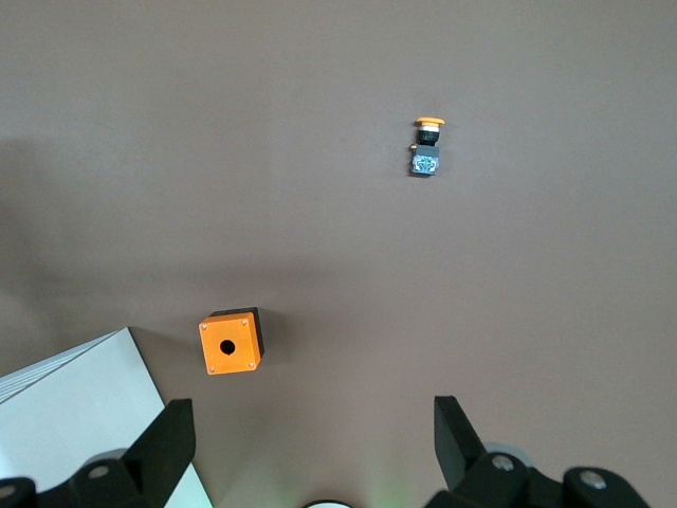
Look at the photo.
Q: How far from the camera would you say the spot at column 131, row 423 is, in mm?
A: roughly 564mm
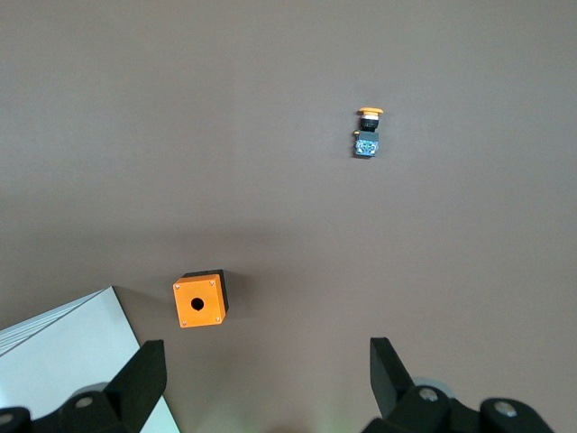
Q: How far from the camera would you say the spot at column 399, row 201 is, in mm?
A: roughly 605mm
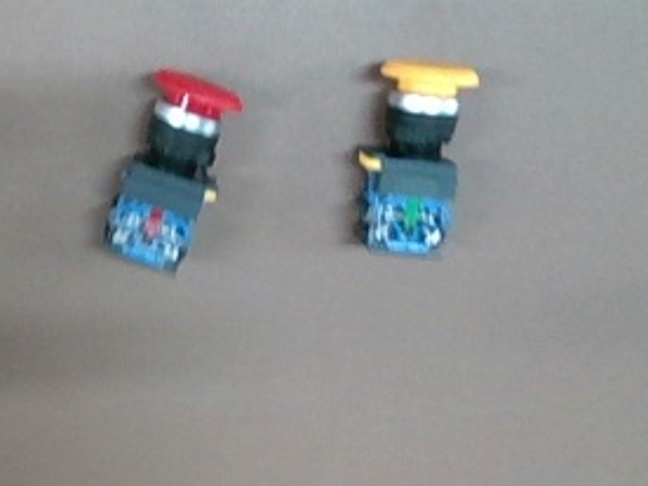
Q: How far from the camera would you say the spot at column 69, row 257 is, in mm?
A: roughly 393mm
